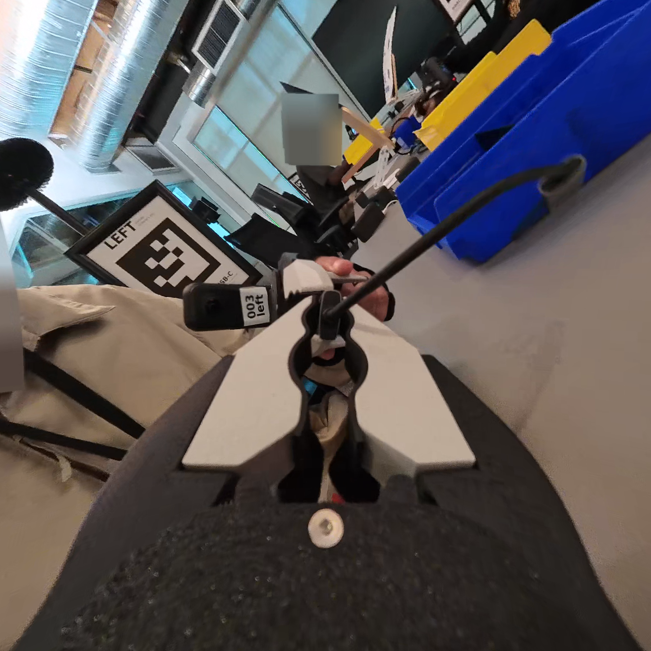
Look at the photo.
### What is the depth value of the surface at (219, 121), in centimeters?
478.3 cm

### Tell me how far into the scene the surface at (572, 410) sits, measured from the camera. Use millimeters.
175 mm

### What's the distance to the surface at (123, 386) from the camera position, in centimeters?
32.7 cm

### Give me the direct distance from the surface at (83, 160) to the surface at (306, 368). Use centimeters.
430.9 cm

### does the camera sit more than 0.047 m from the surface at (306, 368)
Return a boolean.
True

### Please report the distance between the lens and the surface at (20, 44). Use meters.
2.063 m

